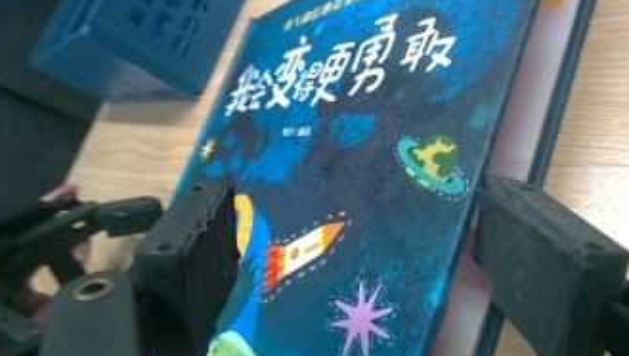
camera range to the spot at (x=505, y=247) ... 82 millimeters
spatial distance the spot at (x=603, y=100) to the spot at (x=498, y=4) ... 42 millimeters
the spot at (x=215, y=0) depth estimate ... 325 millimeters
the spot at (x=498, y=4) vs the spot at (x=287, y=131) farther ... the spot at (x=287, y=131)
